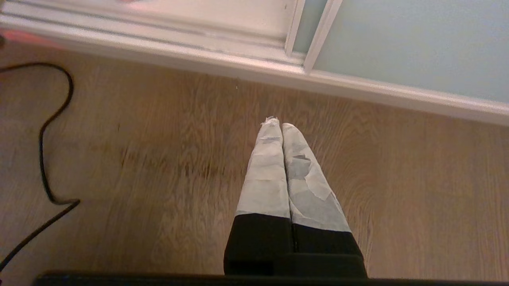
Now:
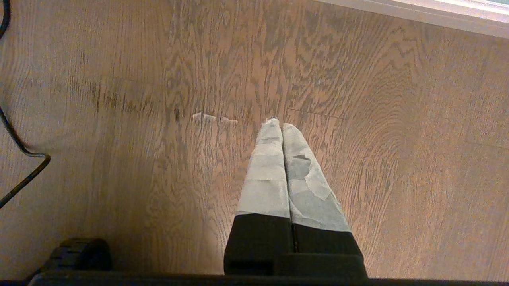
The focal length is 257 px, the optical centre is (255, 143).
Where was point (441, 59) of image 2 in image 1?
[392, 127]
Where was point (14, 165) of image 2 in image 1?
[38, 216]
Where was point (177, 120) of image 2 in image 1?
[187, 175]
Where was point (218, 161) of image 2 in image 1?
[219, 210]
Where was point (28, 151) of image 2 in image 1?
[55, 200]
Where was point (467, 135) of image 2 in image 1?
[426, 186]
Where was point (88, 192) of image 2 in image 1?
[100, 241]
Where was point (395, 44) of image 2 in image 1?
[355, 117]
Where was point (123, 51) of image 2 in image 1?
[150, 122]
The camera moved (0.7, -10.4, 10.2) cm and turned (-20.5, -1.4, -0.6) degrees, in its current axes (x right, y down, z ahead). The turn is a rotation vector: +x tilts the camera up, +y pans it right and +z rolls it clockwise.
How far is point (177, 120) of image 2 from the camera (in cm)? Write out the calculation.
In image 1: (187, 175)
Lens distortion: small
Without the rotation = (187, 175) rotated by (20.5, 1.4, 0.6) degrees = (193, 81)
Disparity in y = 81 - 120 = -39 px
Pixels from centre = 81 - 143 = -62 px
Depth = (focal length · move down - pixels from centre · move ahead) / disparity = (257 · (-10.4) - (-62) · 10.2) / (-39) = (-2672.8 - (-632.4)) / (-39) = -2040.4 / (-39) = 52.3 cm
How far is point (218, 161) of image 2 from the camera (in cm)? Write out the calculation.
In image 1: (219, 210)
Lens distortion: small
Without the rotation = (219, 210) rotated by (20.5, 1.4, 0.6) degrees = (226, 116)
Disparity in y = 116 - 161 = -45 px
Pixels from centre = 116 - 143 = -27 px
Depth = (focal length · move down - pixels from centre · move ahead) / disparity = (257 · (-10.4) - (-27) · 10.2) / (-45) = (-2672.8 - (-275.4)) / (-45) = -2397.4 / (-45) = 53.3 cm
